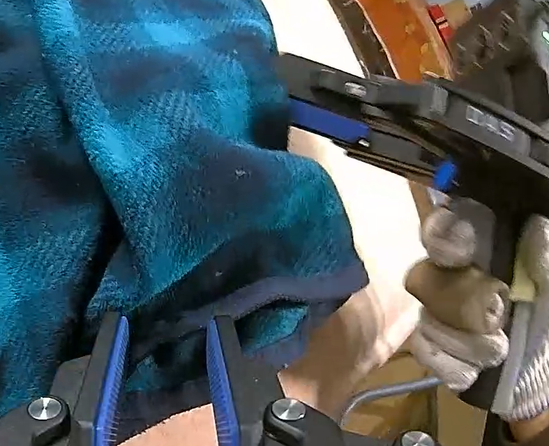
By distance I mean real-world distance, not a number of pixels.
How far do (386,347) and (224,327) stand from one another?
0.246 metres

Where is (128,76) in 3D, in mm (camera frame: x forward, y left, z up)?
(148, 53, 56)

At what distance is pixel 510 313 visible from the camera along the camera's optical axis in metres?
0.180

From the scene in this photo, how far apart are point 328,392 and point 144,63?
21.0 centimetres

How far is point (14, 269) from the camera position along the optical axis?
106mm

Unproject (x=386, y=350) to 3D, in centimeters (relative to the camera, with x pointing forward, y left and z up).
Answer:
(32.4, -9.2, -9.9)

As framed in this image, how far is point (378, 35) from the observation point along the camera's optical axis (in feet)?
5.511

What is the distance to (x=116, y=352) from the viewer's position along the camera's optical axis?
0.313 feet

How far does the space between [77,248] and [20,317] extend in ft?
0.099

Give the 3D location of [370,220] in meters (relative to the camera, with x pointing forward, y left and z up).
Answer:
(0.372, -0.085, 0.002)

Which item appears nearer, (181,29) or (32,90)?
(32,90)

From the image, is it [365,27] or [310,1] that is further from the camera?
[365,27]

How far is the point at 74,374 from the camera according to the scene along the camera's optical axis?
0.085m

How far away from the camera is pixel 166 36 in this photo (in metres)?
0.175

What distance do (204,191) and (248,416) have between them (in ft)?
0.274

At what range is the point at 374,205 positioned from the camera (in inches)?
15.22

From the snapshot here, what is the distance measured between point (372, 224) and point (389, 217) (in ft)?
0.147

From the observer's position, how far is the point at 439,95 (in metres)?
0.153

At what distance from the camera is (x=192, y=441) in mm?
167

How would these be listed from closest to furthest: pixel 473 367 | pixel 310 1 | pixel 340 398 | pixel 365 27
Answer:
pixel 473 367, pixel 340 398, pixel 310 1, pixel 365 27

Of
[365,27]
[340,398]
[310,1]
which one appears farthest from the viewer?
[365,27]

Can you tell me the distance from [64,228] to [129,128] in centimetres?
4.1
